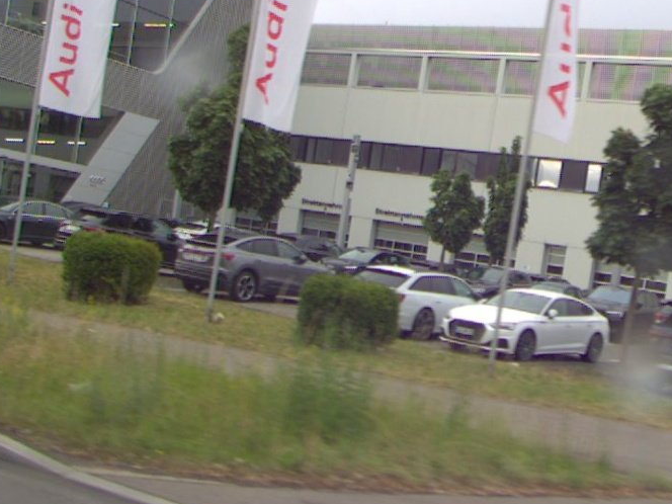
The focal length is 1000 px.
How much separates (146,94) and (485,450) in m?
53.9

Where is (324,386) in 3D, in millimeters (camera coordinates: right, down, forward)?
(-84, 1136, 8788)

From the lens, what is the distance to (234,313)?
21.8 metres

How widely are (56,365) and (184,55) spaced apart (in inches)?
2110

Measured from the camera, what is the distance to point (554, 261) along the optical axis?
4958 cm

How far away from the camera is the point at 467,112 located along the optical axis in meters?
53.4

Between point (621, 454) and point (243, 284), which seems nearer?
point (621, 454)

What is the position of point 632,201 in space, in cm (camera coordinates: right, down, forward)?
(602, -99, 1978)

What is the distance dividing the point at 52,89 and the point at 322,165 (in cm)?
3639

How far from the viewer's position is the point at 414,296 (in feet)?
68.1

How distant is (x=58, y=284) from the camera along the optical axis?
23520 millimetres

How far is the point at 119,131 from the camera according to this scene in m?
58.6

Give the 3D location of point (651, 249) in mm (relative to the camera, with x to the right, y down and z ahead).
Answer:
(6224, -65, 19123)

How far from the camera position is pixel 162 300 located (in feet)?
73.0

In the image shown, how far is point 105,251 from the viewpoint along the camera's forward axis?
2050 cm

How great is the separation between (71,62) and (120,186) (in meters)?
36.0

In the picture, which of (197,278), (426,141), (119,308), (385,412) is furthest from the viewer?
(426,141)

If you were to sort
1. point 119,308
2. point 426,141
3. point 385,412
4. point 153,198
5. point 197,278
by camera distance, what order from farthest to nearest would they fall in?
point 153,198 > point 426,141 > point 197,278 > point 119,308 > point 385,412

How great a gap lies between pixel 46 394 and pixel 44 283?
1521 cm

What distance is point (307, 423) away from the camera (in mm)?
8439

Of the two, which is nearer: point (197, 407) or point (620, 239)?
point (197, 407)

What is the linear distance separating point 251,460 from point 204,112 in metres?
19.8

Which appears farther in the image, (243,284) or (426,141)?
(426,141)
